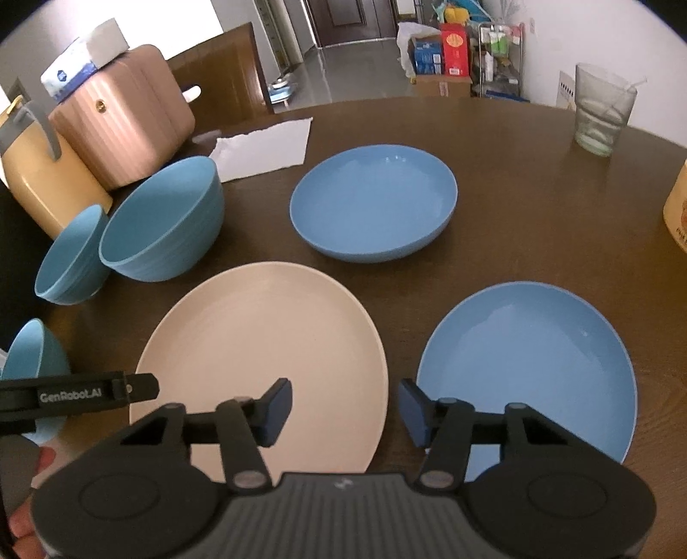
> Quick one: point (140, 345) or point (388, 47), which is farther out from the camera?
Point (388, 47)
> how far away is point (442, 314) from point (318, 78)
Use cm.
343.2cm
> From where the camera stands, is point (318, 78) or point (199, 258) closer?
Point (199, 258)
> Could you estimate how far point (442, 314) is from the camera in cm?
22.3cm
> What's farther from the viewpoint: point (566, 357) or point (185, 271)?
Point (185, 271)
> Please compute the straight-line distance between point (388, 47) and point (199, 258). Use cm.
429.2cm
